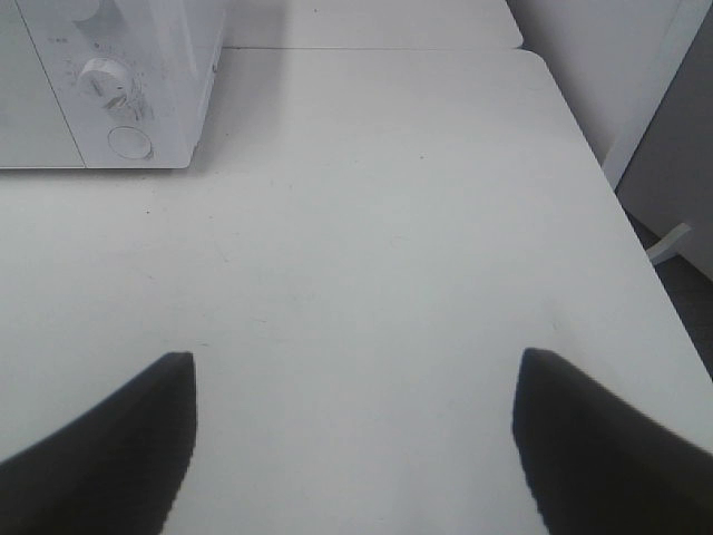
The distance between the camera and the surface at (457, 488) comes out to 34.1 centimetres.
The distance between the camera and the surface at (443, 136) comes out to 58.9 centimetres.
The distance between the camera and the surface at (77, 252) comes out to 46.4 centimetres.
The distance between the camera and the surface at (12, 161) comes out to 50.2 centimetres.
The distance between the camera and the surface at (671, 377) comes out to 39.9 centimetres.
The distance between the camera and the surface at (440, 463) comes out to 35.2 centimetres.
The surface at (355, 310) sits 43.0 centimetres from the camera.
